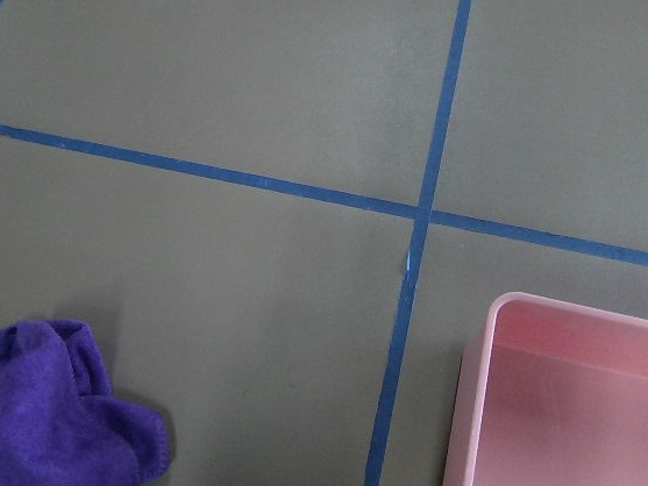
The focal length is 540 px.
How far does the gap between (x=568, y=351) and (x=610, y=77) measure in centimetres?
22.2

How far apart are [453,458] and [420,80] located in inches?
10.84

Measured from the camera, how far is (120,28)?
0.451 meters

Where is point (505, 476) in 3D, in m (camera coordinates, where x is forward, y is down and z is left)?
(0.336, 0.143, -0.111)

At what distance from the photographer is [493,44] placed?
43.0 centimetres

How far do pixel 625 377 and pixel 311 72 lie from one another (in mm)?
312

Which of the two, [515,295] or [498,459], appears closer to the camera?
[515,295]

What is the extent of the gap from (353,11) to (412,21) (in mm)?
50

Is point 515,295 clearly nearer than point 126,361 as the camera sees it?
Yes

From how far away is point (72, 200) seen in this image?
406 millimetres

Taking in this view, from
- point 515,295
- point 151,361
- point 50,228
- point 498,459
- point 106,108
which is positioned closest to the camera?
point 515,295

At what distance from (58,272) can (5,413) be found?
0.133 meters

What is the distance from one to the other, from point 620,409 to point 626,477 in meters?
0.039

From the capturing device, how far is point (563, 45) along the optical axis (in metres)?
0.426

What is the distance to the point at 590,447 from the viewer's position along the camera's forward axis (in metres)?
0.339

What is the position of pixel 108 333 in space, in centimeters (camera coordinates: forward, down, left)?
(37.6, 6.3, 15.1)

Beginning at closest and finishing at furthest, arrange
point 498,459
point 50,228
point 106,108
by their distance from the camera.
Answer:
point 498,459 < point 50,228 < point 106,108

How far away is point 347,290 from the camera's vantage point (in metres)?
0.377

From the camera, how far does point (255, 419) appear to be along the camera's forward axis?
0.355m

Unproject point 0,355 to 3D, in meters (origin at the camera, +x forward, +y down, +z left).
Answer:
(0.367, 0.078, 0.223)

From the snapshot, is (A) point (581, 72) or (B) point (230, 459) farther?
(A) point (581, 72)

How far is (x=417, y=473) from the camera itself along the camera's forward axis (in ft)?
1.118

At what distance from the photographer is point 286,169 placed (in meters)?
0.406
